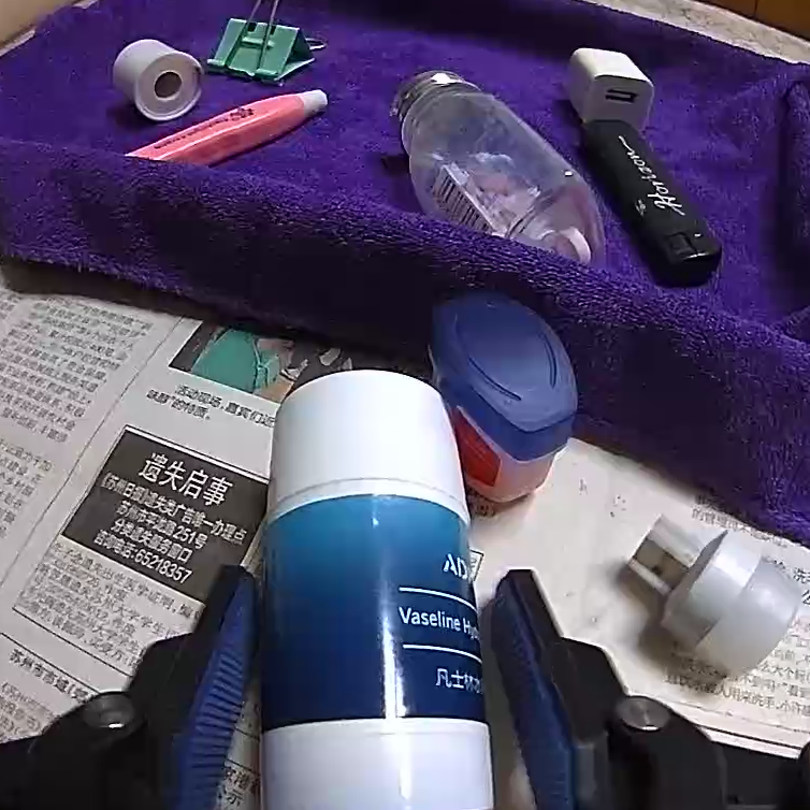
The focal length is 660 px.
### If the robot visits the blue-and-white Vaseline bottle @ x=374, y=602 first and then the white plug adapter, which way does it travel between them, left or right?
right

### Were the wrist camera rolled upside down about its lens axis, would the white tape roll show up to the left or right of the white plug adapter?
right

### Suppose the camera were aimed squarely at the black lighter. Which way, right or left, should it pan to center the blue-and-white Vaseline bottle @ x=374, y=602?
left

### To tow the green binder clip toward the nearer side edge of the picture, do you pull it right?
no

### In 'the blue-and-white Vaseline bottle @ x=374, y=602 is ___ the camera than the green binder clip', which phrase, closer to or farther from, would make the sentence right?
closer to

